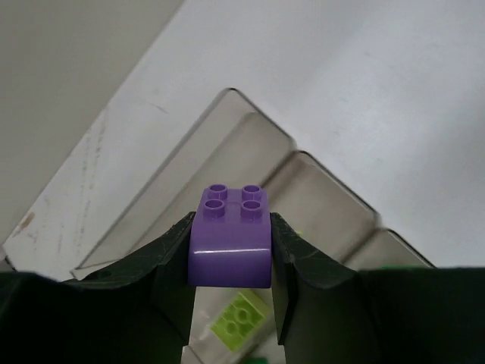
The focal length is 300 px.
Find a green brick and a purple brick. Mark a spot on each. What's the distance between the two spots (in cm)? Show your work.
Green brick: pixel (239, 320), depth ≈ 25.8 cm
Purple brick: pixel (229, 250), depth ≈ 10.4 cm
Offset across the image ≈ 9.4 cm
Depth offset = 25.8 - 10.4 = 15.4 cm
Distance = √(offset across the image² + depth offset²) = √(9.4² + 15.4²) = 18.0 cm
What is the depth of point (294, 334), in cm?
6.2
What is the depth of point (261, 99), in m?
0.289
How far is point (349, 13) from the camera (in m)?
0.267
